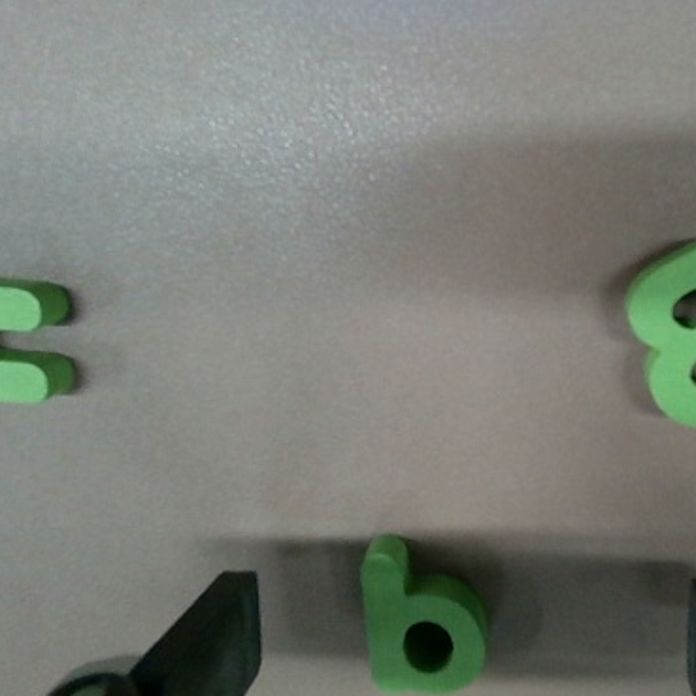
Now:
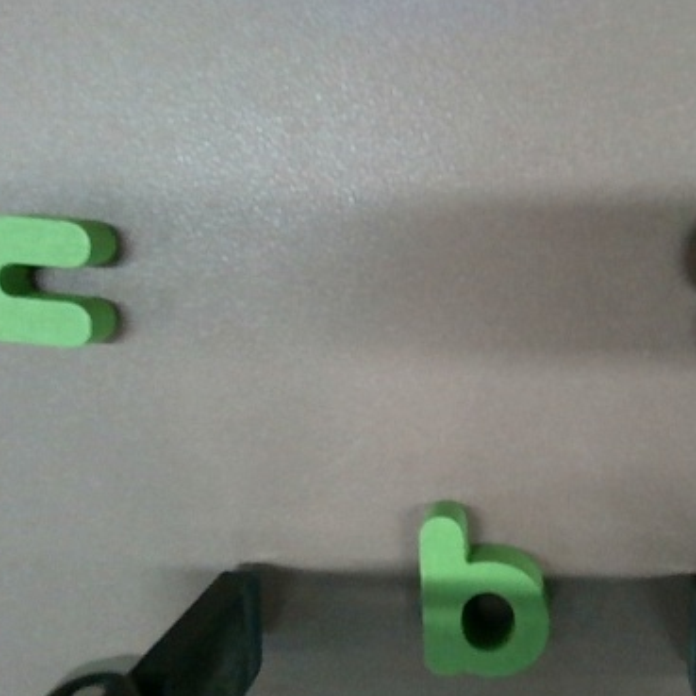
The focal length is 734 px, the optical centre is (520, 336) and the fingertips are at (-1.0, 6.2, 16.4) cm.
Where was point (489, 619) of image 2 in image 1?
[430, 643]
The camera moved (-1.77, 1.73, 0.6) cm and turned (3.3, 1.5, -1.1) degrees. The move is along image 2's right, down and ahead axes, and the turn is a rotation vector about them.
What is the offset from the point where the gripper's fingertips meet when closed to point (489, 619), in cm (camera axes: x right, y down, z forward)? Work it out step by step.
Match in image 1: (430, 643)
Lens distortion: small
Without the rotation = (430, 643) rotated by (-3.3, -1.5, 1.1) degrees = (401, 693)
Shift in x = 401 - 489 = -88 px
Pixels from centre = 401 - 520 = -119 px
Depth = (focal length × move right - pixels from centre × move ahead) / shift = (734 × (-1.77) - (-119) × 0.6) / (-88) = (-1299.18 - (-71.4)) / (-88) = -1227.78 / (-88) = 14.0 cm
Right of the camera = (x - centre x) × depth / focal length = (489 - 520) × 14.0 / 734 = -0.6 cm
Down from the camera = (y - centre y) × depth / focal length = (619 - 336) × 14.0 / 734 = 5.4 cm
From the fingertips = (right, down, depth) - fingertips = (-0.6, 5.4, 14.0) - (-1.0, 6.2, 16.4) = (0.4, -0.8, -2.4) cm
Would closing now pinch that exact spot? yes
